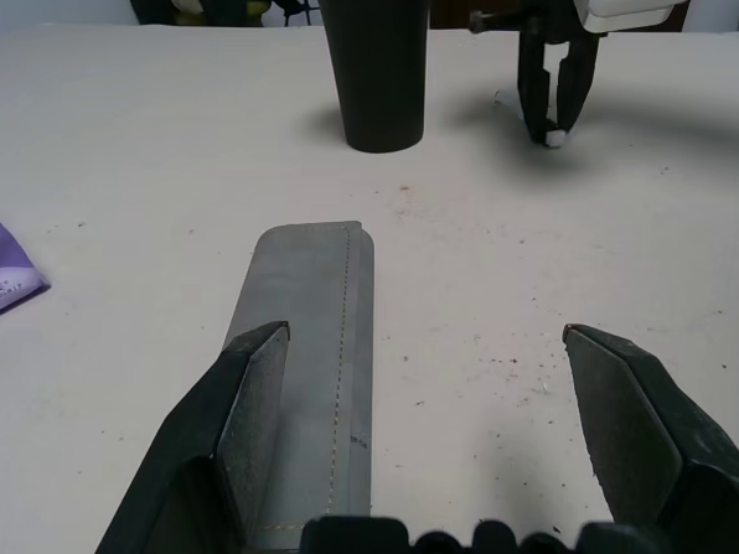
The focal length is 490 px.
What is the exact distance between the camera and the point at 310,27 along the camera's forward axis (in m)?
0.724

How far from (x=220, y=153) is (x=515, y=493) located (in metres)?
0.331

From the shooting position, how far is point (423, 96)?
1.157 feet

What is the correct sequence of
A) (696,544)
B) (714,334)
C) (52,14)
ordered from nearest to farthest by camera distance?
(696,544) < (714,334) < (52,14)

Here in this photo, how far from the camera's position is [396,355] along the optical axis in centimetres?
20.3

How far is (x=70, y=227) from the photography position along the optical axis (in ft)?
1.033

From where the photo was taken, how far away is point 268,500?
132 mm

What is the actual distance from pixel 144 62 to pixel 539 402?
0.679 metres

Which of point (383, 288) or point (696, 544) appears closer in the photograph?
point (696, 544)

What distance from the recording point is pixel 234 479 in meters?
0.079

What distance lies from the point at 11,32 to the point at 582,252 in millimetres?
1141

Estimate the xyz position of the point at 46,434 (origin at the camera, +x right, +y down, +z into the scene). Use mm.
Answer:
(-126, 62, 189)

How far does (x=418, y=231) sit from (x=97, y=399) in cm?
17.6

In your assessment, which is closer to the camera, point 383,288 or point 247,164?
point 383,288

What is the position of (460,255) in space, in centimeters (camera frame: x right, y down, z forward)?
(4.8, -1.1, 25.2)

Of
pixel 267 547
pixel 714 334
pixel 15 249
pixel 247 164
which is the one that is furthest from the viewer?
pixel 247 164

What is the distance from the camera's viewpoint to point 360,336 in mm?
186

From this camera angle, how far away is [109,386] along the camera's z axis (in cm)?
20.6

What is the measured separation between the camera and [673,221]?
0.257 meters

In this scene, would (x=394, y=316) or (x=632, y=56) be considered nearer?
(x=394, y=316)

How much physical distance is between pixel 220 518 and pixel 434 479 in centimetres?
9.7

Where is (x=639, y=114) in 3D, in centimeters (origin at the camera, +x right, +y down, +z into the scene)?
(20.9, -12.6, 36.9)

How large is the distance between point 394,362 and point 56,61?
29.99 inches
